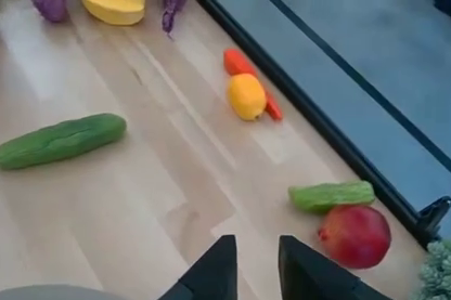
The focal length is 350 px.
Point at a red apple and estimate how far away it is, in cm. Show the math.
Position in the image: (353, 233)
Endpoints: (324, 220), (386, 251)
Apparent size = √((386 − 324)² + (251 − 220)²) = 69 px
Real size ≈ 7.7 cm
Depth = focal length × real size ÷ apparent size = 350 × 7.7 ÷ 69 = 39.1 cm
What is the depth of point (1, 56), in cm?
51.3
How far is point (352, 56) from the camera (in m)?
2.08
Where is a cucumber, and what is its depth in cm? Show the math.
Position in the image: (60, 141)
Endpoints: (53, 125), (63, 159)
Apparent size = √((63 − 53)² + (159 − 125)²) = 35 px
Real size ≈ 4.3 cm
Depth = focal length × real size ÷ apparent size = 350 × 4.3 ÷ 35 = 43.0 cm
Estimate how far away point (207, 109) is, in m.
0.54
